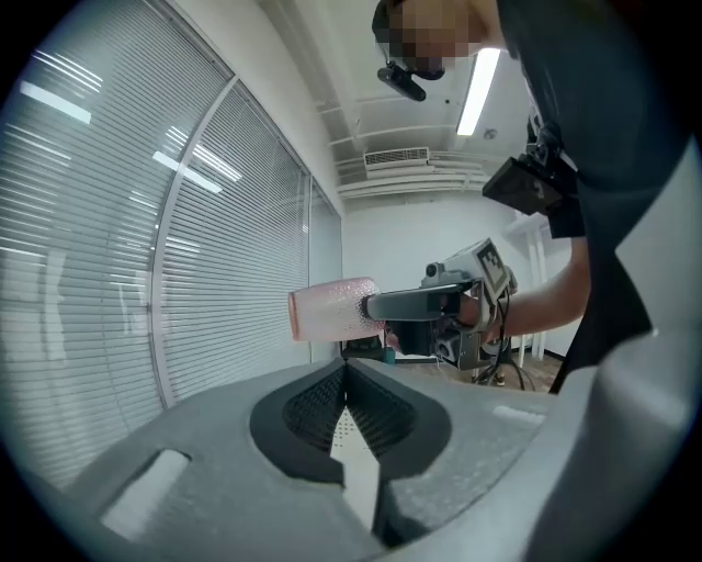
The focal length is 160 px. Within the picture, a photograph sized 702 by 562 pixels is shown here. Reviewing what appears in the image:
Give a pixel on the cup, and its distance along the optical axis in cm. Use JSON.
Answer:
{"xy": [328, 310], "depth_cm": 16.1}

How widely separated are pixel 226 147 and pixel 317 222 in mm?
1124

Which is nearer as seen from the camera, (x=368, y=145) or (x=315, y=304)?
(x=315, y=304)

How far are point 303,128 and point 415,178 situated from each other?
63.11 inches

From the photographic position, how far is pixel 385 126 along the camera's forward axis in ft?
5.92

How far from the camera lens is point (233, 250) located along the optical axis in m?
0.69

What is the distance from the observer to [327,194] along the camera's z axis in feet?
6.33

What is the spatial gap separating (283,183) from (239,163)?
0.43 m

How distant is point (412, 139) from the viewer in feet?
6.43

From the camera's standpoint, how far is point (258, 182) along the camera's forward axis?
2.728ft

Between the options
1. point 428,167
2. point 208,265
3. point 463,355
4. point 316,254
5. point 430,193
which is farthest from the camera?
point 430,193

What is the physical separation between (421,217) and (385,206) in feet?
2.06

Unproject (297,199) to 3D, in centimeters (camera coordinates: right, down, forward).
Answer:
(-43.1, -67.6, 128.8)

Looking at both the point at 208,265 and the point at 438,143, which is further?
the point at 438,143

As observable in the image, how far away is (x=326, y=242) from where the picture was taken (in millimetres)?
1890

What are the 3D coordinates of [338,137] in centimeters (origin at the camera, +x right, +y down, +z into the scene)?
(-16.0, -216.0, 207.2)

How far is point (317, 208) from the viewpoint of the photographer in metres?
1.67

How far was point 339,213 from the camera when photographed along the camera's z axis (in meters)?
2.41
